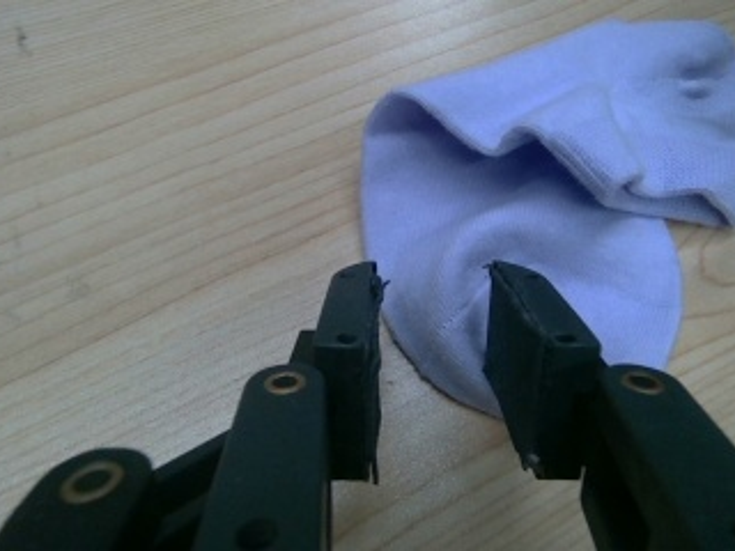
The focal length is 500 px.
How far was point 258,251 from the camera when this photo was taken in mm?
132

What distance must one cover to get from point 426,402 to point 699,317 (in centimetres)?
7.3

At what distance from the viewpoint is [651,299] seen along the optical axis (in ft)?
0.331

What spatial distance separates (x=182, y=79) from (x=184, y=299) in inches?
3.05

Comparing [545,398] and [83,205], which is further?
[83,205]

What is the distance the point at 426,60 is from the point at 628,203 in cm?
8.5

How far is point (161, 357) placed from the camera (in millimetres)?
120

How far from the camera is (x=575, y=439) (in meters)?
0.072

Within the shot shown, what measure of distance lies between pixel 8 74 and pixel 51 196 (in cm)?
5.4

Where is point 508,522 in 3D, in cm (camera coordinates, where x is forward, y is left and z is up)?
(10.2, -2.9, -5.1)

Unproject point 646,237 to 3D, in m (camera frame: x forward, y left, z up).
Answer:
(0.112, -0.064, 0.009)

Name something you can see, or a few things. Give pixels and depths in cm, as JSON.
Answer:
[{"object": "sock", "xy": [538, 196], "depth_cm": 10.6}]

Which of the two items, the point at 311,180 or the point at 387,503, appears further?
the point at 311,180

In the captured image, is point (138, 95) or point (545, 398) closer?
point (545, 398)

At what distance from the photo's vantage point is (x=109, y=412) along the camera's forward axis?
11.4 centimetres

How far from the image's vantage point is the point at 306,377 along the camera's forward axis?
0.230ft

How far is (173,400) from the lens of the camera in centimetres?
11.5

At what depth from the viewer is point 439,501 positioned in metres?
0.104
